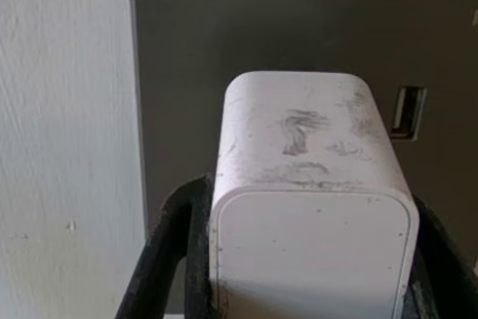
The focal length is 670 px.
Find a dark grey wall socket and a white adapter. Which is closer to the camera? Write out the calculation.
Dark grey wall socket: pixel (439, 41), depth ≈ 14.7 cm
White adapter: pixel (312, 210), depth ≈ 9.7 cm
Comparison: 9.7 < 14.7
Closer to the camera: white adapter
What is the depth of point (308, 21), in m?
0.14
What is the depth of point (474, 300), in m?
0.10
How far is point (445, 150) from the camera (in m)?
0.16
